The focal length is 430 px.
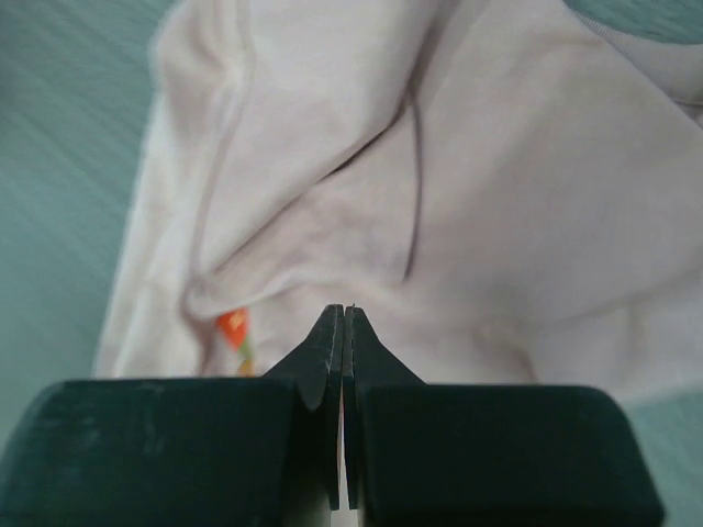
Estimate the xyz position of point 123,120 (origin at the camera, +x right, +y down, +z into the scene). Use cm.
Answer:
(-13.2, -8.2, 24.5)

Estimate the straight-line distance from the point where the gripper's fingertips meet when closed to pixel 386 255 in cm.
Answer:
5.5

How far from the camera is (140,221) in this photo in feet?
0.808

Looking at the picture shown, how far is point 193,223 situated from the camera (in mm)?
226

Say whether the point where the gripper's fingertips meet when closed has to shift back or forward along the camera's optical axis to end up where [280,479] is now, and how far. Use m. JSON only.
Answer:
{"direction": "back", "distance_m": 0.114}

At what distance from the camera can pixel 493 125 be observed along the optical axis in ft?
0.553

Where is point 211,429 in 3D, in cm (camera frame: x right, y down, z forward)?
(-1.1, 1.3, 3.3)

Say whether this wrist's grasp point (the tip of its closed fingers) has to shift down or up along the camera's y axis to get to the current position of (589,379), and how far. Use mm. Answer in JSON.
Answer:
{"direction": "down", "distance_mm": 30}

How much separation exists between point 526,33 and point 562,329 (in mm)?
115

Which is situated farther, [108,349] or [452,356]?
[108,349]

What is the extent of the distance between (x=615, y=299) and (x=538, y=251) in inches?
1.31

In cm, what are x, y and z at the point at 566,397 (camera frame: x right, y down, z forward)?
(1.7, 1.1, 3.4)

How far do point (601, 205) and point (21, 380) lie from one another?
429 millimetres

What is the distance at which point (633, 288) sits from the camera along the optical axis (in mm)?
162

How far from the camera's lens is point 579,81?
0.506 ft

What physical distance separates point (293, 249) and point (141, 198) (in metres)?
0.102

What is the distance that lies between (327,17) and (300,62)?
0.069 feet

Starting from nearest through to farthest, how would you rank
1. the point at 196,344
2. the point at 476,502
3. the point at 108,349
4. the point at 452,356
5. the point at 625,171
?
the point at 476,502
the point at 625,171
the point at 452,356
the point at 196,344
the point at 108,349

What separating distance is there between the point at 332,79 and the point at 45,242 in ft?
0.811

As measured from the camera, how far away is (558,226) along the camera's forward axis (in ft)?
0.547

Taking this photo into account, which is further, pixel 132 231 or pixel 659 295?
pixel 132 231

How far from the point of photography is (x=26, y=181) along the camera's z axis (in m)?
0.292

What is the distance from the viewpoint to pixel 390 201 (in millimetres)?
191

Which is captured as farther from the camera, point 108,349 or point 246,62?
point 108,349

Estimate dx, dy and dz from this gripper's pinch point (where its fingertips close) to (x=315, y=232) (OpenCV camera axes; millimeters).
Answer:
(-15, -33, 59)

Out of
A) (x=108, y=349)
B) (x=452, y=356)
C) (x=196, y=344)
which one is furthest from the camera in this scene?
(x=108, y=349)

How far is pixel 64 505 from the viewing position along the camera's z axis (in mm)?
29
